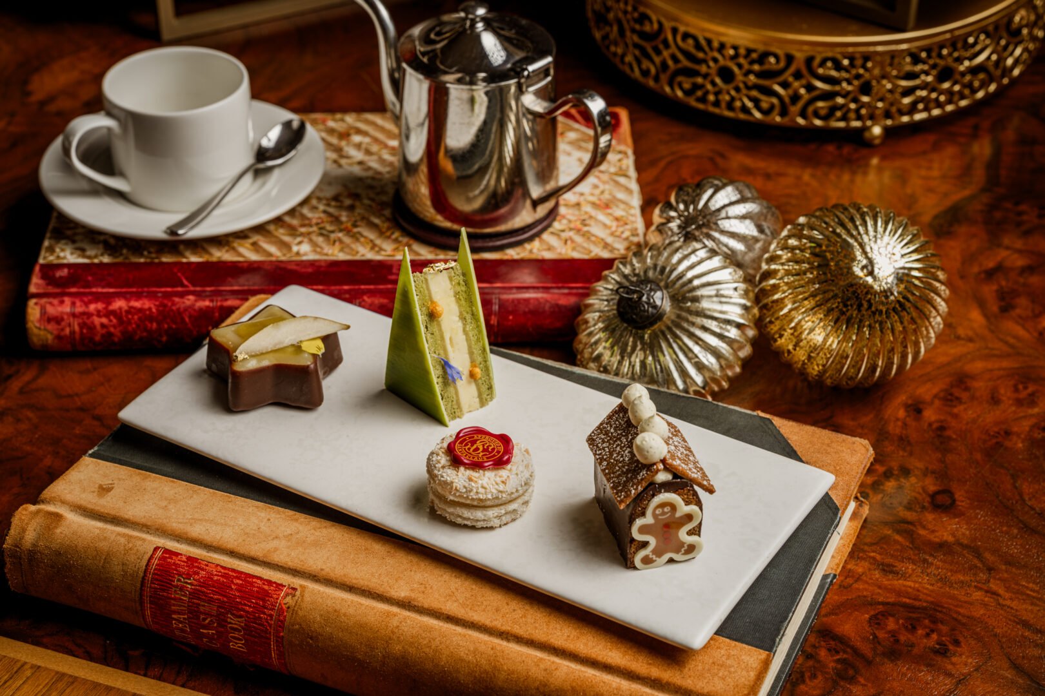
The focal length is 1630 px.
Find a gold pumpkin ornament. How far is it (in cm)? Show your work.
Position in the image: (851, 296)
Edge pixels: (756, 298), (947, 293)
Span in pixels = √((947 - 756)² + (298 - 293)²) = 191 px
Physical span ≈ 8.7 cm
Depth = focal length · physical span / span in pixels = 1630 · 8.7 / 191 = 74.2 cm
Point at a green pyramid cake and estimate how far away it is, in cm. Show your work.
Position in the image: (439, 340)
Edge pixels: (443, 424), (462, 230)
Span in pixels = √((462 - 443)² + (424 - 230)²) = 195 px
Physical span ≈ 8.2 cm
Depth = focal length · physical span / span in pixels = 1630 · 8.2 / 195 = 68.5 cm
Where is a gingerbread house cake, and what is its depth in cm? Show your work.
Position in the image: (648, 482)
Edge pixels: (625, 390), (667, 559)
Span in pixels = √((667 - 625)² + (559 - 390)²) = 174 px
Physical span ≈ 6.6 cm
Depth = focal length · physical span / span in pixels = 1630 · 6.6 / 174 = 61.8 cm
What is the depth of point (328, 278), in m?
0.797
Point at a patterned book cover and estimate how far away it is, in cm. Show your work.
Position in the image: (331, 254)
Edge pixels: (30, 292), (640, 213)
Span in pixels = √((640 - 30)² + (292 - 213)²) = 615 px
Physical span ≈ 30.4 cm
Depth = focal length · physical span / span in pixels = 1630 · 30.4 / 615 = 80.6 cm
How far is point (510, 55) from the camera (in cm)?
76.7
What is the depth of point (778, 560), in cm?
63.7
